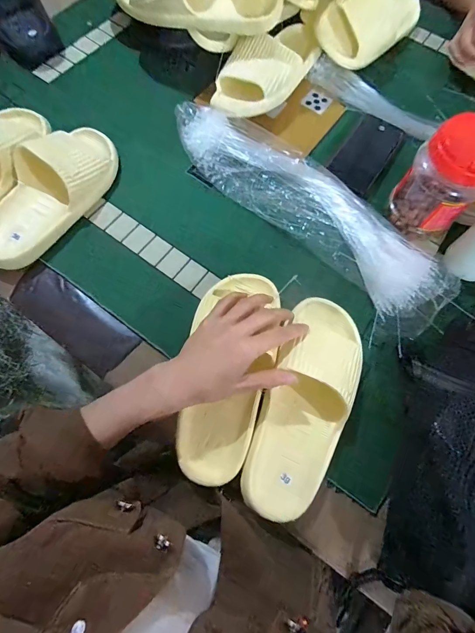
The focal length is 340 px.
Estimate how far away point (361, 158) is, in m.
0.52
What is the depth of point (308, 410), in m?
0.34
